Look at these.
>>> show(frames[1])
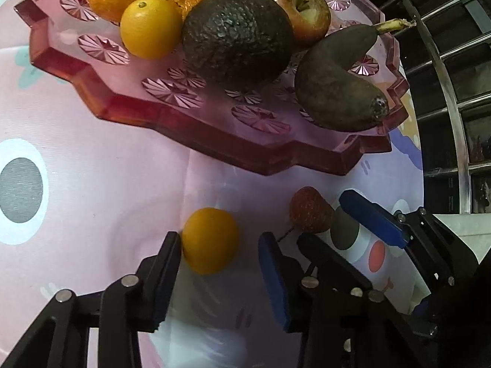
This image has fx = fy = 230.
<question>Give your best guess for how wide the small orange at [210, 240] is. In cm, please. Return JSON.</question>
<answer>{"result_cm": 3.0}</answer>
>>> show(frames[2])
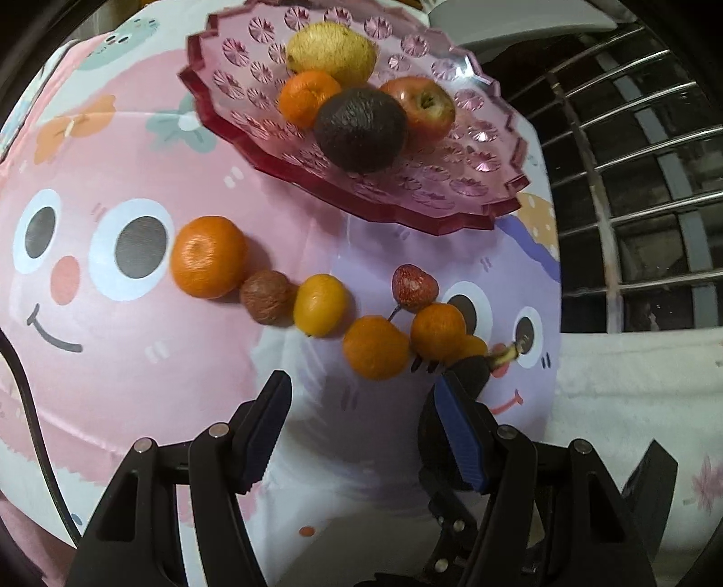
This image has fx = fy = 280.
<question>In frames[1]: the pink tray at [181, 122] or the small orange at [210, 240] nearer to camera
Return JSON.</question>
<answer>{"result": "pink tray"}</answer>
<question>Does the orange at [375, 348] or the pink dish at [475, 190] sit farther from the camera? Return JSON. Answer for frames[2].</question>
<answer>{"result": "pink dish"}</answer>
